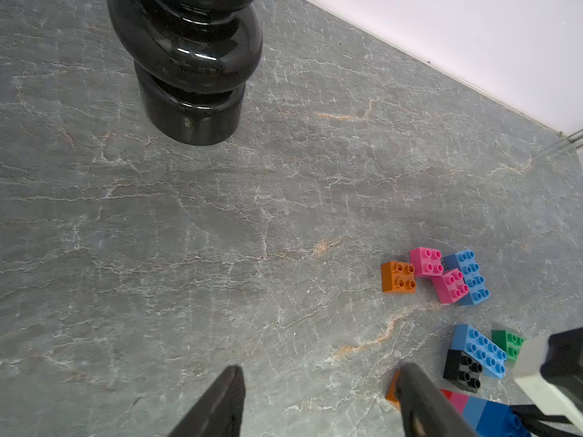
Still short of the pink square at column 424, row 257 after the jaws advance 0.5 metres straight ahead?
no
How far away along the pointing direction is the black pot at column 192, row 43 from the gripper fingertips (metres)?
0.157 metres
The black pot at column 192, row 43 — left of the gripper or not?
yes
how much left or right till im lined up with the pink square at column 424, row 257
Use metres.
right 0.130 metres
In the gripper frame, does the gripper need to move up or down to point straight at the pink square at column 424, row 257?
down
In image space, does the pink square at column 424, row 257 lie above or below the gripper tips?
above
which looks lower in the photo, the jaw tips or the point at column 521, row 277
the jaw tips
